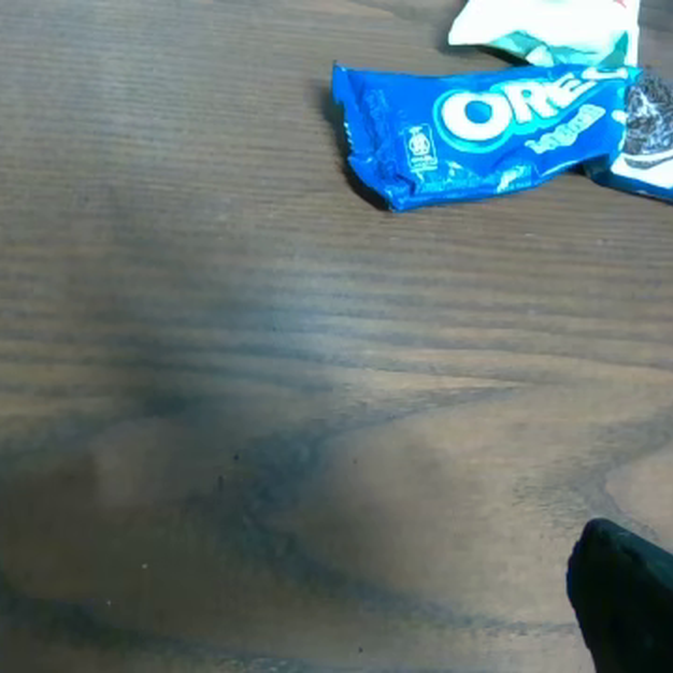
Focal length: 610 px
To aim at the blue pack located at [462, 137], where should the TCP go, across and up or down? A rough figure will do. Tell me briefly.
The offset is 7 cm right and 4 cm up.
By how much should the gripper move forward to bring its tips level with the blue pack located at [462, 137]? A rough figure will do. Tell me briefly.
The blue pack located at [462, 137]: 16 cm.
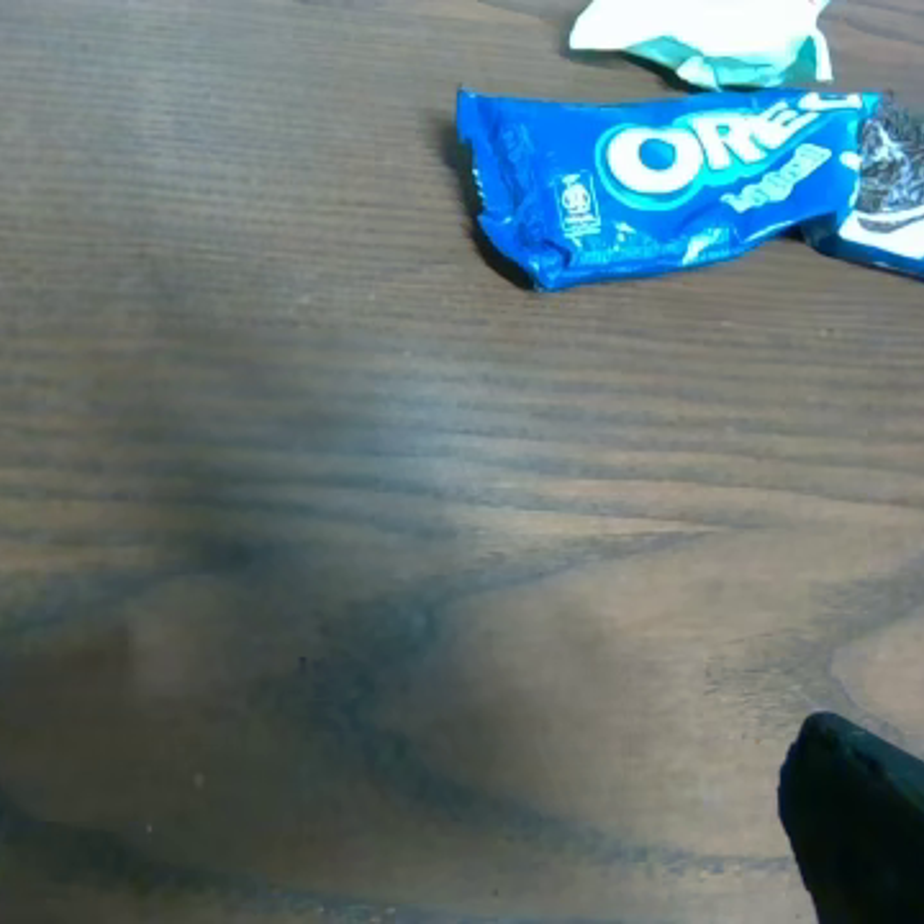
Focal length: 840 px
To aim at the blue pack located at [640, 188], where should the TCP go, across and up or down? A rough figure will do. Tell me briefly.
The offset is 7 cm right and 4 cm up.
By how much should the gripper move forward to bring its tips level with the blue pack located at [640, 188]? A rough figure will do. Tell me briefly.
The blue pack located at [640, 188]: 16 cm.
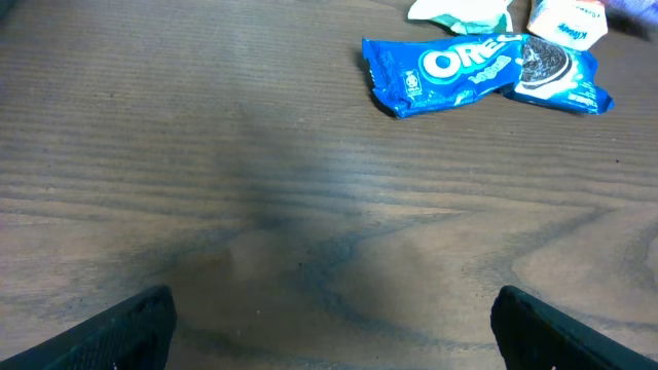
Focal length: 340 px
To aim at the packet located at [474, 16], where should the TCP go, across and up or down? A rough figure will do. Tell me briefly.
The offset is 11 cm right and 8 cm up.
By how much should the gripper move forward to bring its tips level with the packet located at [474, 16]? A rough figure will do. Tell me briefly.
The packet located at [474, 16]: 21 cm.
